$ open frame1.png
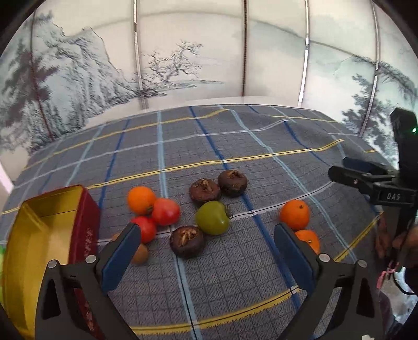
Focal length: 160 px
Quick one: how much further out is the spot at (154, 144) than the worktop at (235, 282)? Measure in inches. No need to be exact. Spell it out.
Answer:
eight inches
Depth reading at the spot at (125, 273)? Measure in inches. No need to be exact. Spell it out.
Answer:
five inches
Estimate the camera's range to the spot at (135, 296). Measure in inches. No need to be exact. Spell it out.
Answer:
five inches
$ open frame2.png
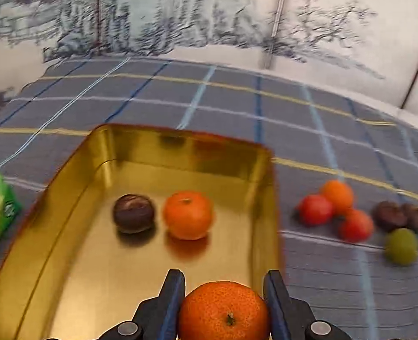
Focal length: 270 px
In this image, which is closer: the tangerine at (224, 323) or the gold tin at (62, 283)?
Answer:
the tangerine
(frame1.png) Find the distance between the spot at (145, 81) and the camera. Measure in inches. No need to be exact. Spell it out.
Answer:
twenty-two inches
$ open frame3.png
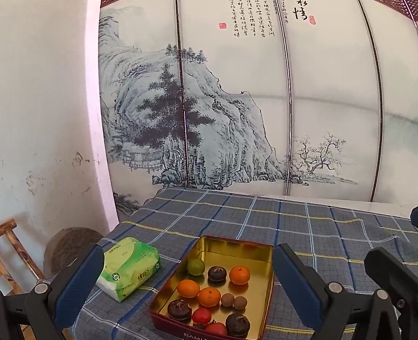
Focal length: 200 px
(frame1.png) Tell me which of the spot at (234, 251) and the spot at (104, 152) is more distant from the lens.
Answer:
the spot at (104, 152)
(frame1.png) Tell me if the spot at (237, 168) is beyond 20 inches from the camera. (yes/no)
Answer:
no
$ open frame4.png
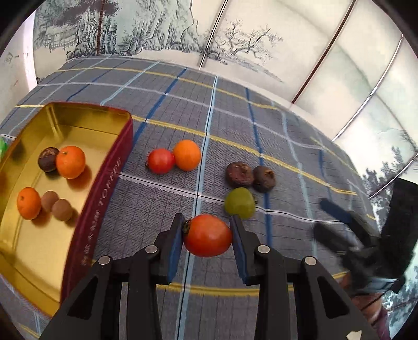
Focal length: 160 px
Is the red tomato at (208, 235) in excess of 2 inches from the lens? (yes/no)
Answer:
yes
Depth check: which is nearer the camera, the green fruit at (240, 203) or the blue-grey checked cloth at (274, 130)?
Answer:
the green fruit
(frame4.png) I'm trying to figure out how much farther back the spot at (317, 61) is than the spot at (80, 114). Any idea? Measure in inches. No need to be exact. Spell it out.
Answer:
twelve inches
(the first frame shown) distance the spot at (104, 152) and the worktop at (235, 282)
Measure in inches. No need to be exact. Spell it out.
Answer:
fourteen inches
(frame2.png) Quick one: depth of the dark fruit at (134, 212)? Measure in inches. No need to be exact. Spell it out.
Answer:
eight inches
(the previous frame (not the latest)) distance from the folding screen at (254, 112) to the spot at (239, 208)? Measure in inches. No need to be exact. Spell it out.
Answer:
seventeen inches
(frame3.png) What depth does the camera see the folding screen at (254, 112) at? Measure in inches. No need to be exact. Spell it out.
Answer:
thirty-four inches
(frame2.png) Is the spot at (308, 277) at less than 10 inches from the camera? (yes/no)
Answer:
yes
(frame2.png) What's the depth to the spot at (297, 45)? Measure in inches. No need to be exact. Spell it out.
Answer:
twenty-seven inches
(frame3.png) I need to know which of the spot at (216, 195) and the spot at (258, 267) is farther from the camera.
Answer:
the spot at (216, 195)
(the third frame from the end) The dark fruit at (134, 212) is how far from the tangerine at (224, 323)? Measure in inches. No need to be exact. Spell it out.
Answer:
six inches
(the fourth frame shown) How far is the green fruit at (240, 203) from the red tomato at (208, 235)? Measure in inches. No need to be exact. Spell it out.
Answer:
three inches
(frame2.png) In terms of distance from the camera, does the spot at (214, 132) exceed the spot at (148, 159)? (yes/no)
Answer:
yes
